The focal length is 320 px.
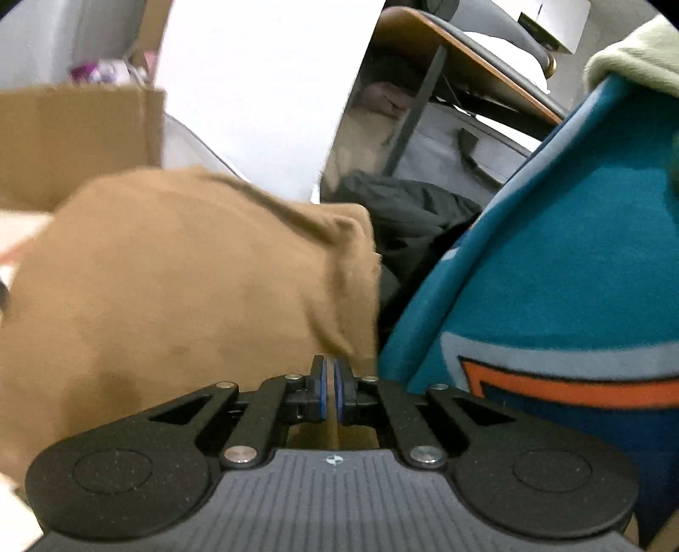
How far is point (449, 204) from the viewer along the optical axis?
476 millimetres

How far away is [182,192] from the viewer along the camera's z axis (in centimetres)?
24.1

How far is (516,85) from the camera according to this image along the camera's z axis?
1.236 ft

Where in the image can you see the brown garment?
(170, 297)

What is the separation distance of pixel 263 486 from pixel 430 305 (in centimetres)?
11.4

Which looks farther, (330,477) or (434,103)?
(434,103)

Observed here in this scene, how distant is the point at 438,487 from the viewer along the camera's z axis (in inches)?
1.89

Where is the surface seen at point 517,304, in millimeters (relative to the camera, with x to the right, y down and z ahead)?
(63, 5, 101)

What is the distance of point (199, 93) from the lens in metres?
0.300

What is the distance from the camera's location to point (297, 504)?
1.76 inches

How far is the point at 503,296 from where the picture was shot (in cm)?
10.8

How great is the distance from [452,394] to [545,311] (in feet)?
0.140

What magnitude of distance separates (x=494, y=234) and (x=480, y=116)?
0.695 m

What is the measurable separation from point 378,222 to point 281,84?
0.668 ft

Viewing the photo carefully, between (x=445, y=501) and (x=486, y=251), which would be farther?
(x=486, y=251)

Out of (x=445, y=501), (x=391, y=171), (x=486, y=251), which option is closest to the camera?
(x=445, y=501)

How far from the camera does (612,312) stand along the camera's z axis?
65 mm

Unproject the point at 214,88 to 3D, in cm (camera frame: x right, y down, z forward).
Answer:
(-15.3, -24.2, 30.0)
